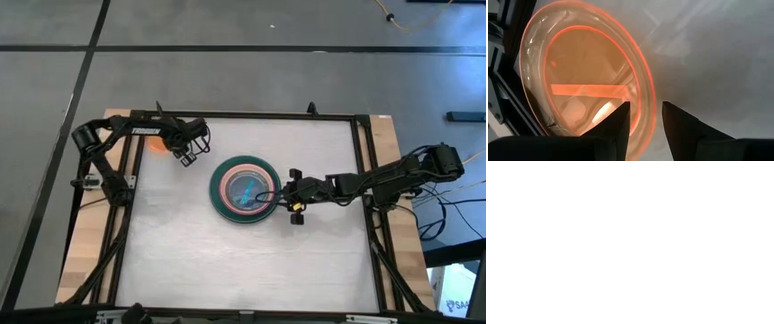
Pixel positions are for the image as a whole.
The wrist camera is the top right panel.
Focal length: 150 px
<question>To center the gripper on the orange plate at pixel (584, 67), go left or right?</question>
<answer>Left.</answer>
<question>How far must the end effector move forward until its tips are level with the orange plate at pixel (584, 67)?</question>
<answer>Around 1.4 inches.</answer>
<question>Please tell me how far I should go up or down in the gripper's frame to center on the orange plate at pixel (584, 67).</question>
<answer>Up by 0.9 inches.</answer>
